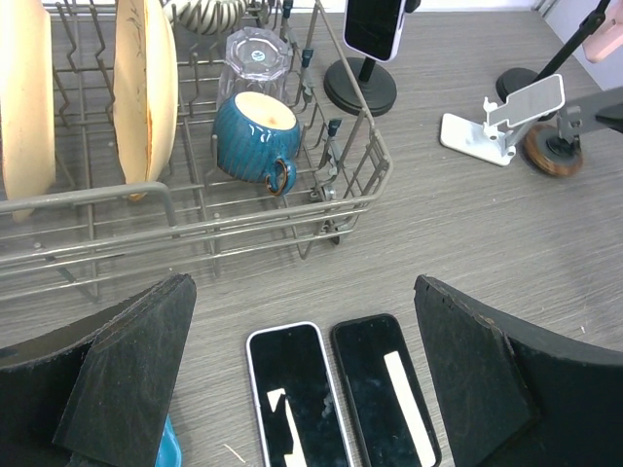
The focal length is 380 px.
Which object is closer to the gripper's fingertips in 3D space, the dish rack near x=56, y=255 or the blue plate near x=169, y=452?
The dish rack.
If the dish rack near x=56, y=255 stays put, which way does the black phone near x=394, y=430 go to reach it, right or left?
Left.
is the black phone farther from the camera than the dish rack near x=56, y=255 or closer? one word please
Farther.
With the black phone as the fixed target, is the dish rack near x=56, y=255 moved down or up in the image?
Down.
